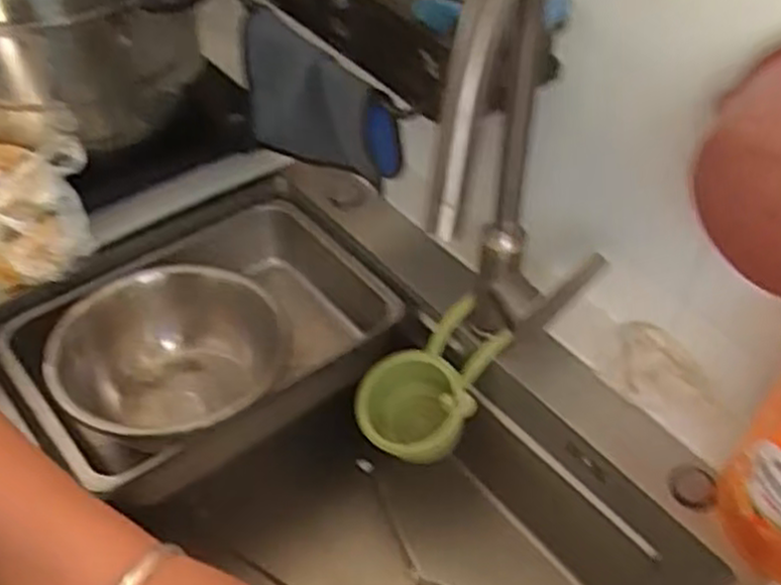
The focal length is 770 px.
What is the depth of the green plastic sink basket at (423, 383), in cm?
76.8
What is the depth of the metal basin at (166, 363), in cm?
76.2
